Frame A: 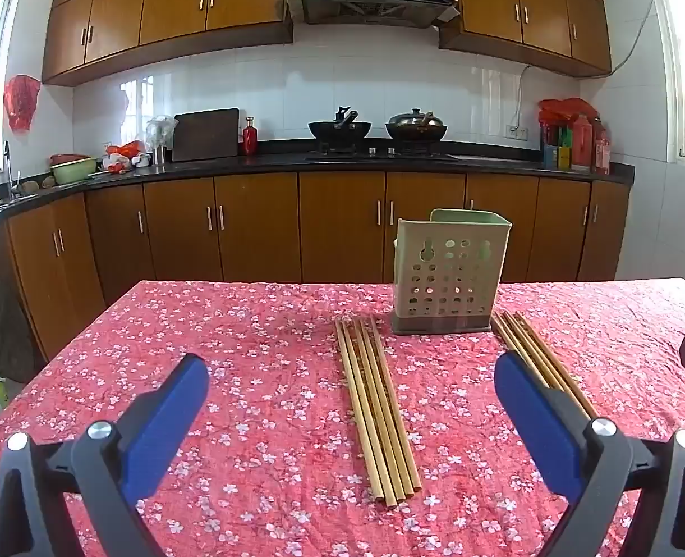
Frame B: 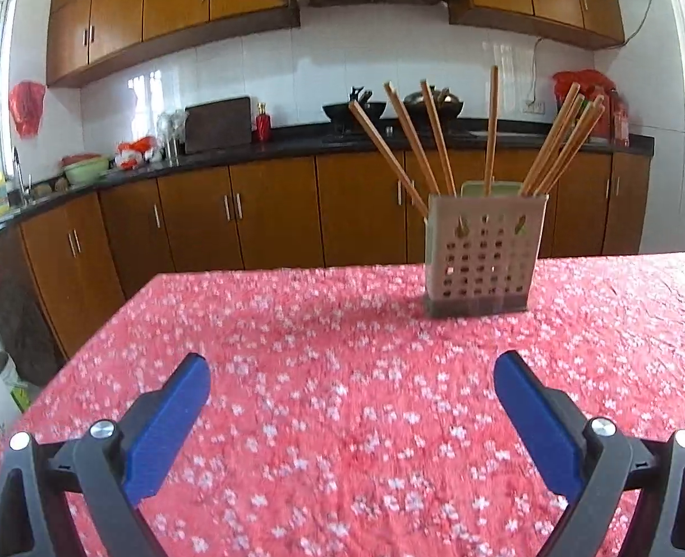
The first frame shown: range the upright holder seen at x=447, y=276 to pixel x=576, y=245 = 172.4 cm
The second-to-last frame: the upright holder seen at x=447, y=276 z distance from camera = 39.0 cm
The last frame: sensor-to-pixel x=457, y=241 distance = 34.5 cm
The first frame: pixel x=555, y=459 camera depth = 6.6 cm
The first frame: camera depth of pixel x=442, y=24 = 156.5 cm
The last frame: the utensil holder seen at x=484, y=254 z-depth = 35.4 cm
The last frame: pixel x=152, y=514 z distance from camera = 17.1 cm
